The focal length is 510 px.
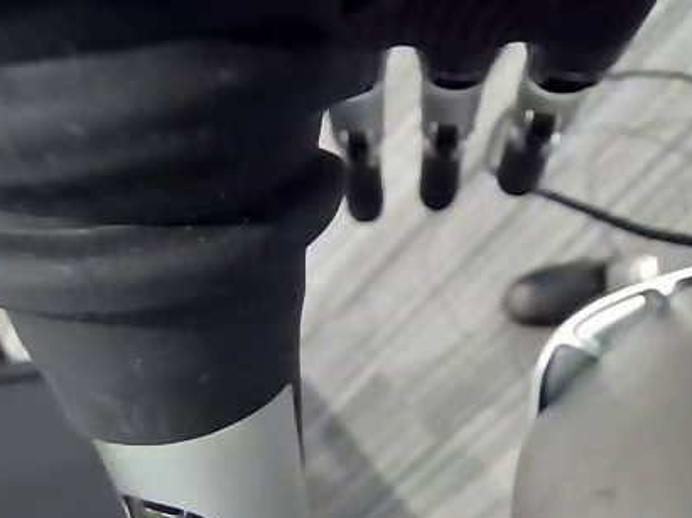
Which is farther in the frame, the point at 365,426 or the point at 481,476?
the point at 365,426

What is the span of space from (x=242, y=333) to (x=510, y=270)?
53.3cm

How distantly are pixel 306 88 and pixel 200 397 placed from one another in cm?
3.9

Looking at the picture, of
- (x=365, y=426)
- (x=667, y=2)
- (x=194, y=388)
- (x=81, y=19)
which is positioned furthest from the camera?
(x=365, y=426)

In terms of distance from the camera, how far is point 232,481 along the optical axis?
7.4cm

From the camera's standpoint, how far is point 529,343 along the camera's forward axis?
0.548 metres

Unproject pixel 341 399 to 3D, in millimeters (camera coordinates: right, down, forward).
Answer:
(-5, 185, 666)

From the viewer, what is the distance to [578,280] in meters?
0.504

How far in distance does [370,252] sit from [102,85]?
0.606 metres

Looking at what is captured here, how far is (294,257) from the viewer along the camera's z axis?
0.065 m

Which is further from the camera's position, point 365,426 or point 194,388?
point 365,426

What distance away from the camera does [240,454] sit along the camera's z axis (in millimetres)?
73

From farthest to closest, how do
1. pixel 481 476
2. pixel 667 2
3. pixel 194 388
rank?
pixel 481 476 > pixel 667 2 > pixel 194 388

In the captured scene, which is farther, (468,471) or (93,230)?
(468,471)

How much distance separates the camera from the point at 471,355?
1.903 ft

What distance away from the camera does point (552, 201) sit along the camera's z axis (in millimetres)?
535

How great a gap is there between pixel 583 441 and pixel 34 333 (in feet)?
0.454

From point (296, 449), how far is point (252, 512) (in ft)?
0.040

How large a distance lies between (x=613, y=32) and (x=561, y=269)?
0.465m

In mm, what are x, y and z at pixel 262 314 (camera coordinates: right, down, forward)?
(-10, 7, 65)

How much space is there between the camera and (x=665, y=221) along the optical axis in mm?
480

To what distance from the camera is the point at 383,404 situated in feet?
2.087

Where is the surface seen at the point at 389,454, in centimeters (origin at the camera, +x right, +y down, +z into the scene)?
(5.4, 24.7, 63.1)
